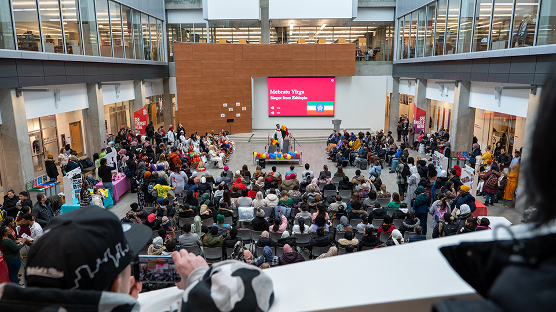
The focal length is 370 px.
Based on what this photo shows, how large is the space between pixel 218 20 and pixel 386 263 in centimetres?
2440

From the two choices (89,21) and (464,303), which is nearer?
(464,303)

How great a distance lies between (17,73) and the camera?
11438 mm

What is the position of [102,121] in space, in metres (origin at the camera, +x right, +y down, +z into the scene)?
(-8.28, -1.64, 17.47)

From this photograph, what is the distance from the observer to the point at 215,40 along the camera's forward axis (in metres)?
26.0

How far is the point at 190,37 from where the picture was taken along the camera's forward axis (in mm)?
26844

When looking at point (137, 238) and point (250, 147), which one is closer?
point (137, 238)

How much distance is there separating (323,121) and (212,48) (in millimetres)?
8705

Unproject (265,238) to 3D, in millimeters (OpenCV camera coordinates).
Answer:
(-248, 1637, 7359)

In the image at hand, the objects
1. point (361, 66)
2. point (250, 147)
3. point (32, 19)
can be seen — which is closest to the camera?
point (32, 19)

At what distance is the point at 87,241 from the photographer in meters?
1.19

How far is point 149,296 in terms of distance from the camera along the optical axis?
5.52 ft

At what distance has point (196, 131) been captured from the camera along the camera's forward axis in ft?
78.9

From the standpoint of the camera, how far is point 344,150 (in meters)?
17.2

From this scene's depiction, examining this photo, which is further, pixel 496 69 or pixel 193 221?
pixel 496 69

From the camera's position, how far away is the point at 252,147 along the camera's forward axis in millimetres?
21078

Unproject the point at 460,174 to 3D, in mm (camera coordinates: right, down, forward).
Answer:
(5657, 576, 11484)

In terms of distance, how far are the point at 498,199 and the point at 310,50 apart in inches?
615

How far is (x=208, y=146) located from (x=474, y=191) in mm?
11333

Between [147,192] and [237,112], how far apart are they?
1394 cm

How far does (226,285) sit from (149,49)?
24478mm

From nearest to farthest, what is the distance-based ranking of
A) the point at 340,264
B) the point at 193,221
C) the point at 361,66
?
the point at 340,264 < the point at 193,221 < the point at 361,66

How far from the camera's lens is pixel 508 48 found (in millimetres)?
11719
